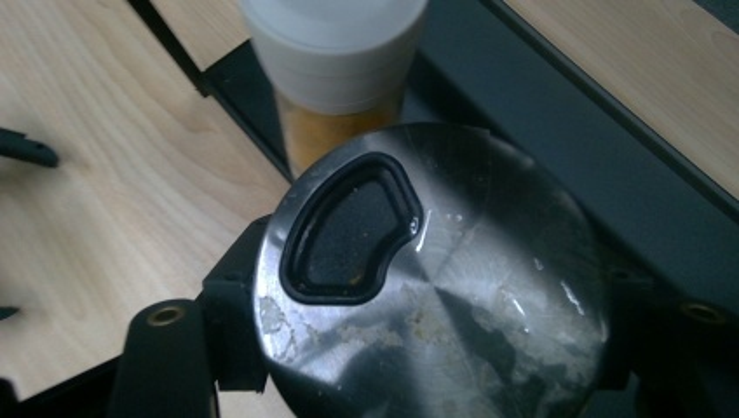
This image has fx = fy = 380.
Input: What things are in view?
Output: Round metal-topped object, white-capped jar, black gripper parts, dark surface, wood-look surface
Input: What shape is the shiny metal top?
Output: The shiny metal top is round.
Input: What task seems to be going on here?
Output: Gripping a round metal-topped object
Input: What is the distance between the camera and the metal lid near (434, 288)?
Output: 0.067 m
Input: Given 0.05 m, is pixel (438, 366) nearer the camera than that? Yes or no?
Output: no
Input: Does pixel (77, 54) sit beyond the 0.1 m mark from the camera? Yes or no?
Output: yes
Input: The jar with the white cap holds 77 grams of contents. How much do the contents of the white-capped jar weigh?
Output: The contents of the white-capped jar weigh 77 grams.
